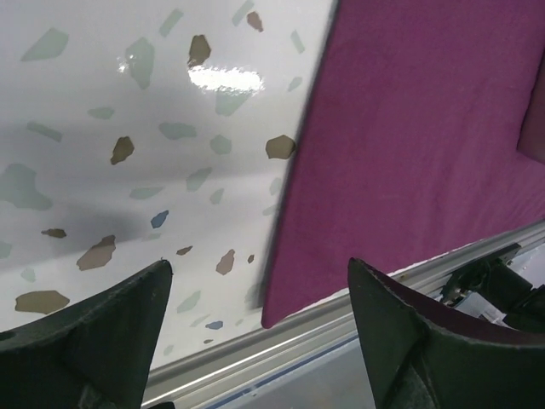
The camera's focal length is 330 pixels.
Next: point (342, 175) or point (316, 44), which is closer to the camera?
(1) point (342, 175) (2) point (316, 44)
(2) point (316, 44)
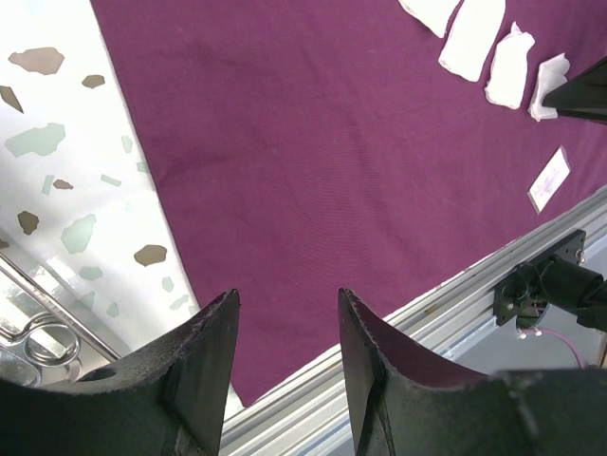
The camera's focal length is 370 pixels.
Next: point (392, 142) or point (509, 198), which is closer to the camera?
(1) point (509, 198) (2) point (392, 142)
(2) point (392, 142)
